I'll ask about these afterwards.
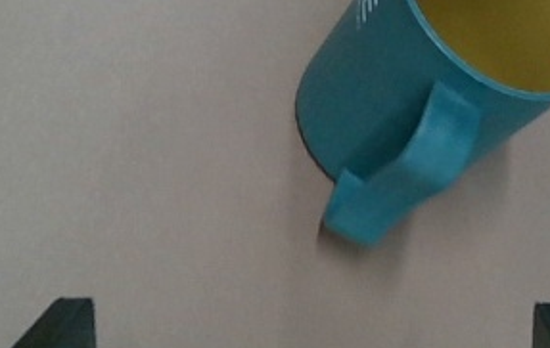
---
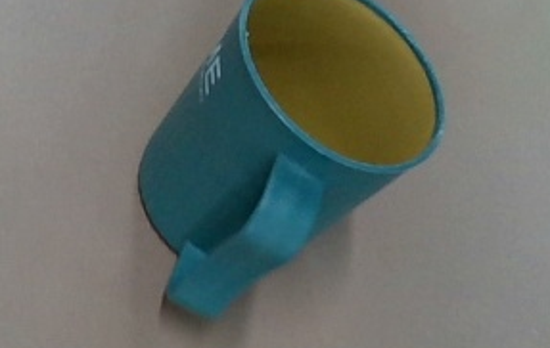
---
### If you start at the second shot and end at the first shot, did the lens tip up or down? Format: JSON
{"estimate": "down"}

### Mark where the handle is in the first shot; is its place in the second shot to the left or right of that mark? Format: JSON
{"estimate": "left"}

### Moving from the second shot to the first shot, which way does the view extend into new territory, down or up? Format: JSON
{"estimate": "down"}

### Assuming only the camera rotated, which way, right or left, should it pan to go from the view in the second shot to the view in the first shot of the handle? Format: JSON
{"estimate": "left"}

